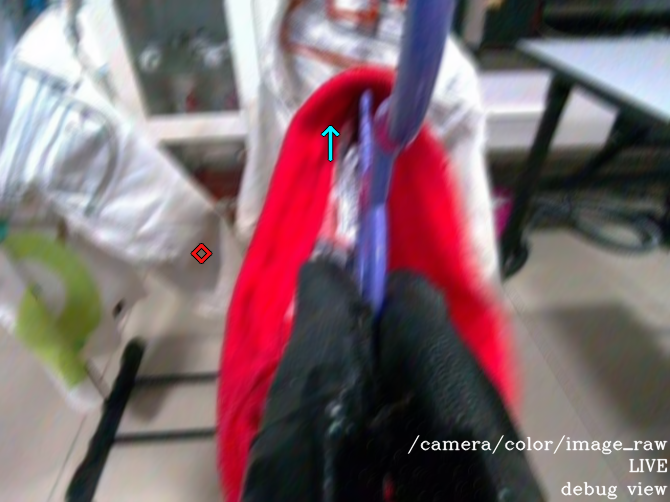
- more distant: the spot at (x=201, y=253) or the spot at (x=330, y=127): The spot at (x=201, y=253)
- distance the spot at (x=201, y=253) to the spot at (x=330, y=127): 41.2 cm
